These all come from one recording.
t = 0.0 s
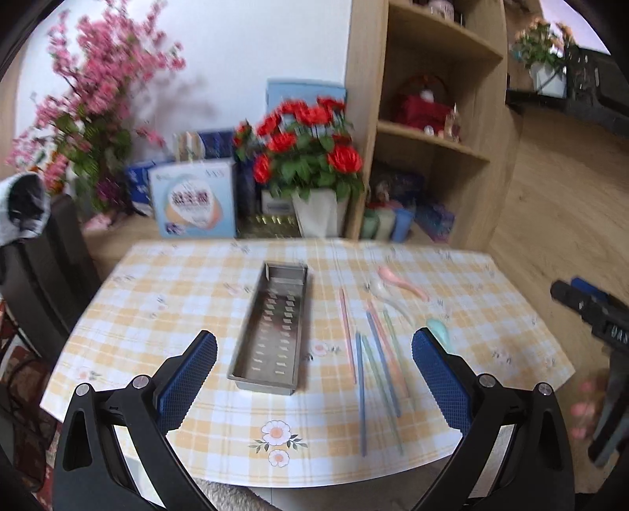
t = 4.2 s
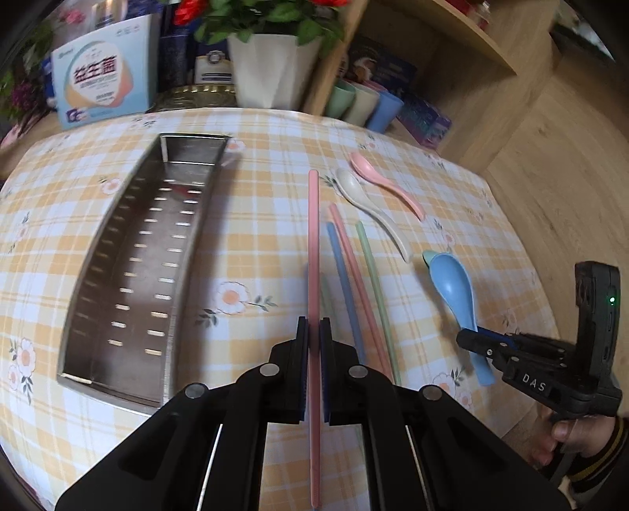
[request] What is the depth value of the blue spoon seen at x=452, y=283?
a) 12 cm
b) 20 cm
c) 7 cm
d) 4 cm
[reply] b)
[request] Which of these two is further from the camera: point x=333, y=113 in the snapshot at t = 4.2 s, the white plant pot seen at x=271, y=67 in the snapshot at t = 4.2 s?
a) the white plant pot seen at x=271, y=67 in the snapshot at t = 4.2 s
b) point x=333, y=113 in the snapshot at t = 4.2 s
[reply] b)
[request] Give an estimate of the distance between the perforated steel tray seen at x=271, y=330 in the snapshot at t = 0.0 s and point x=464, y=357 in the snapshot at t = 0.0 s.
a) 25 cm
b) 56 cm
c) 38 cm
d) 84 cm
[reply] c)
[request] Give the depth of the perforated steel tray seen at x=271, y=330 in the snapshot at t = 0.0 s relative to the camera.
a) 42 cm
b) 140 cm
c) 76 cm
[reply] a)
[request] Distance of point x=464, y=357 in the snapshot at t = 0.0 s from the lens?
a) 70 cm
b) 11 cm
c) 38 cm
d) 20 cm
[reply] c)
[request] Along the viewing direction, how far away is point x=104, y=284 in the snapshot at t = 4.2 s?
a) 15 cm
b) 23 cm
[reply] a)
